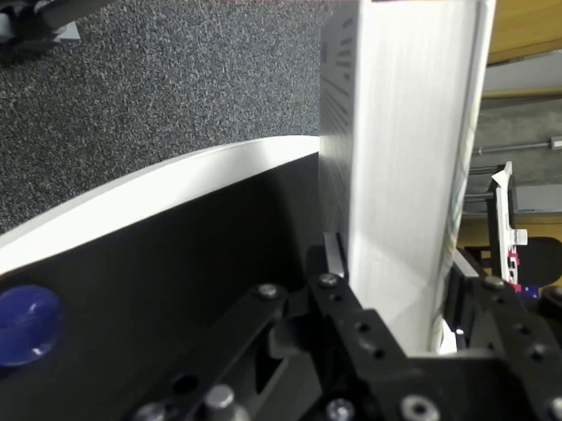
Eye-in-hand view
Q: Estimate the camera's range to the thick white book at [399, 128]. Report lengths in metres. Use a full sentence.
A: The estimated depth of the thick white book at [399, 128] from the camera is 0.123 m.
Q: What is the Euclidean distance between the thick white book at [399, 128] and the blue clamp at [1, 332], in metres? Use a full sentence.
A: The vector from the thick white book at [399, 128] to the blue clamp at [1, 332] has a length of 0.149 m.
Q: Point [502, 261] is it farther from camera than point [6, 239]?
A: yes
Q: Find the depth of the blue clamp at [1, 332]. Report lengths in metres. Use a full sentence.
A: The camera is separated from the blue clamp at [1, 332] by 0.142 m.
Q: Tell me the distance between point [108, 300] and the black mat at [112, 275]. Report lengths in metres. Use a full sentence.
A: The segment joining point [108, 300] and the black mat at [112, 275] has a length of 0.012 m.
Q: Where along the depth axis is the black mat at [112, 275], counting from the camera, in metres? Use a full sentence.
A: The black mat at [112, 275] is at a depth of 0.200 m.
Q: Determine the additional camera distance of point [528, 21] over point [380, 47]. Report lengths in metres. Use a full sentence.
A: Along the optical axis, point [528, 21] is offset behind point [380, 47] by 2.888 m.
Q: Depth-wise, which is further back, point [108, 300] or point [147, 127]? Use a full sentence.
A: Of point [108, 300] and point [147, 127], the one sitting further away is point [147, 127].
